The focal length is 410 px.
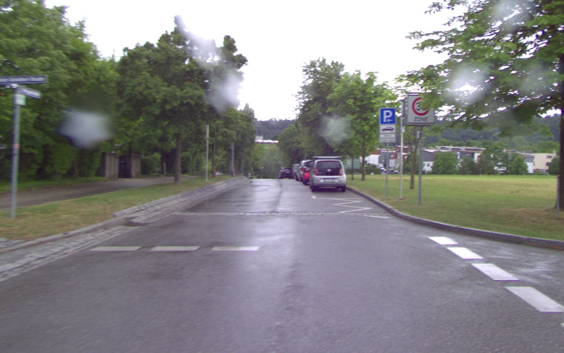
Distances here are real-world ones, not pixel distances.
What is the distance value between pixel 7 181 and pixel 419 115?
15.8 meters

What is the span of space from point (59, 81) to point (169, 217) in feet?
32.0

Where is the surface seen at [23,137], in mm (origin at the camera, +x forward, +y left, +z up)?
(16005, 9966, 1462)

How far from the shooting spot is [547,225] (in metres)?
7.90

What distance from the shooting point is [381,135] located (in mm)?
15308

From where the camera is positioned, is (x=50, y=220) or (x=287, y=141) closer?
(x=50, y=220)

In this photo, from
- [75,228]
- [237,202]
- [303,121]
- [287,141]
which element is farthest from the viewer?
[287,141]

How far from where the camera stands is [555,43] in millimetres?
7422

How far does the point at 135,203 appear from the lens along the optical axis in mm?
10783

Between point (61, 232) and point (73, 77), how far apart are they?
12305 millimetres

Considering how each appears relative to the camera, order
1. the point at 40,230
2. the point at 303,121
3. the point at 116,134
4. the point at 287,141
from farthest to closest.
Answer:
the point at 287,141, the point at 303,121, the point at 116,134, the point at 40,230

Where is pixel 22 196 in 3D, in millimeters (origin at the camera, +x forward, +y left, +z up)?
(13422, 8352, -616)

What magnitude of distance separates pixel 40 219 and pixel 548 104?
11753 millimetres

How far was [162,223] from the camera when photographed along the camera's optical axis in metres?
9.09

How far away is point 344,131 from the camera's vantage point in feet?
99.9

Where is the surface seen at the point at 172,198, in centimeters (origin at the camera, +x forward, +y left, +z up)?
(1323, 349, -67)

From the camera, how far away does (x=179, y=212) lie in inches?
431

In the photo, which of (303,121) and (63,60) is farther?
(303,121)

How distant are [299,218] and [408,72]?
4197 millimetres

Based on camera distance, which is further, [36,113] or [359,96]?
[359,96]

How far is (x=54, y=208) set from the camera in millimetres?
9057

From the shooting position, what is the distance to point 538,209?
9086mm

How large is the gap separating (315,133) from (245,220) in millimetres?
33079
